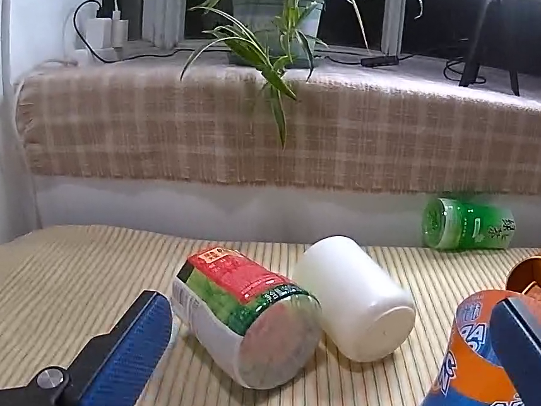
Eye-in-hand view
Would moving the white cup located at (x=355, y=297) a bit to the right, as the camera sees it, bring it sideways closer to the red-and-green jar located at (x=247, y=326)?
No
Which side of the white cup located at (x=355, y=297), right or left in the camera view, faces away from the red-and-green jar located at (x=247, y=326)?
Right
